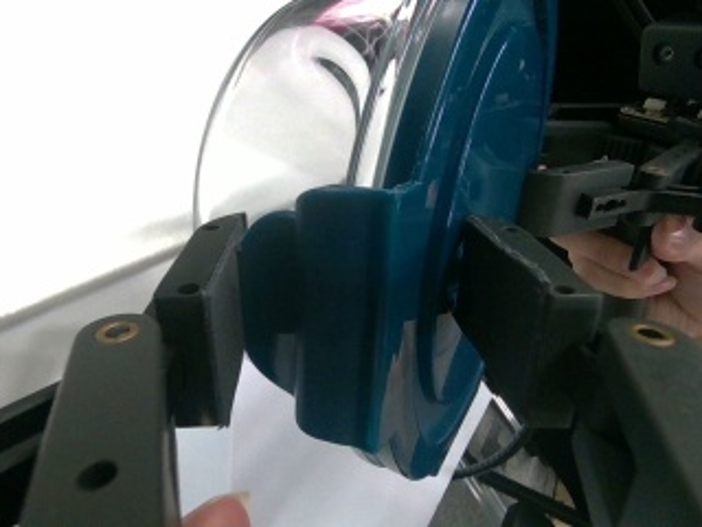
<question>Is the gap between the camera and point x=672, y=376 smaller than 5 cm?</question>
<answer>No.</answer>
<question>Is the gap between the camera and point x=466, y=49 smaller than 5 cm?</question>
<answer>No.</answer>
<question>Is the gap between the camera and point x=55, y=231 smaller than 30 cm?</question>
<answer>Yes.</answer>
